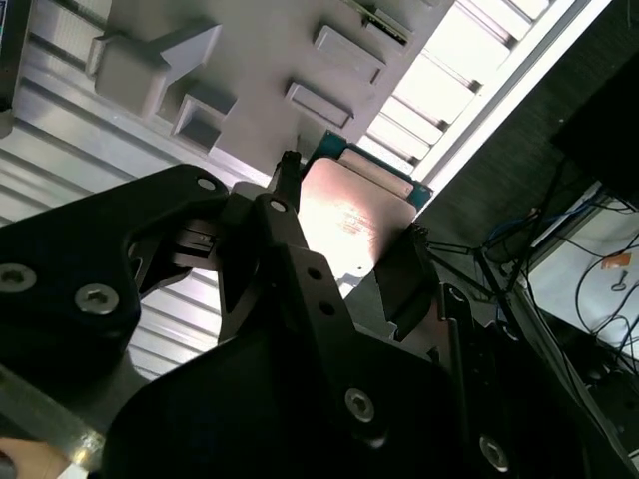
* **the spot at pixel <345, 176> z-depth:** 13 centimetres
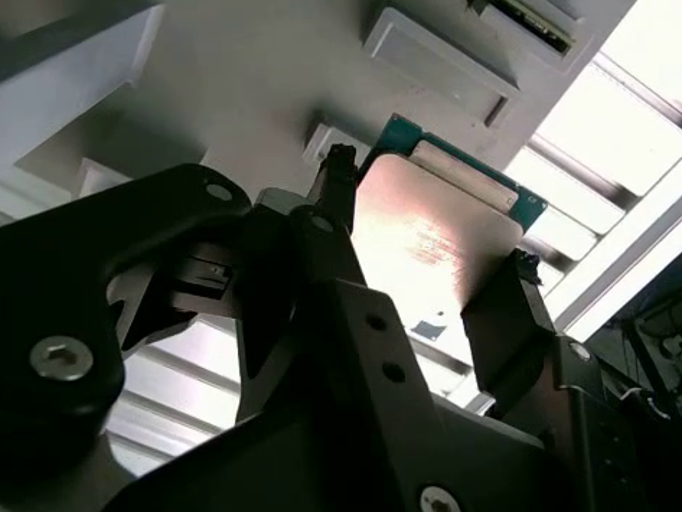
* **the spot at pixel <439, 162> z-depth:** 13 centimetres
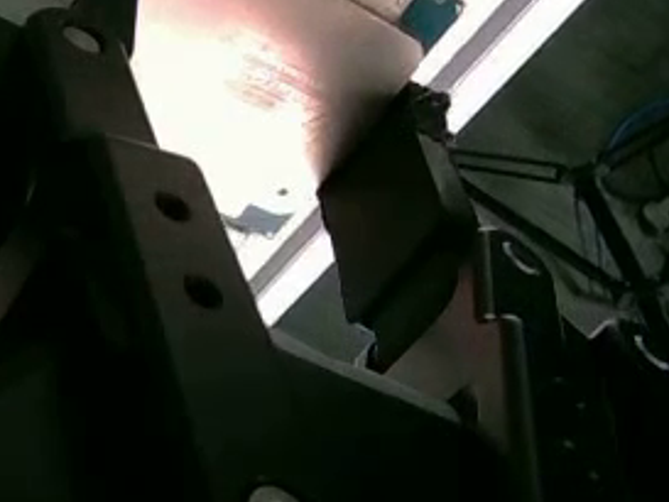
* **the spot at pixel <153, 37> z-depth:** 13 centimetres
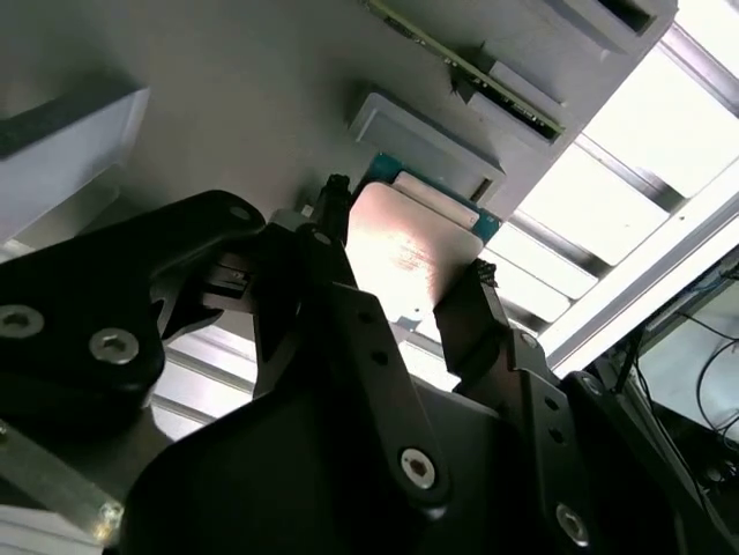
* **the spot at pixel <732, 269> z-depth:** 92 centimetres
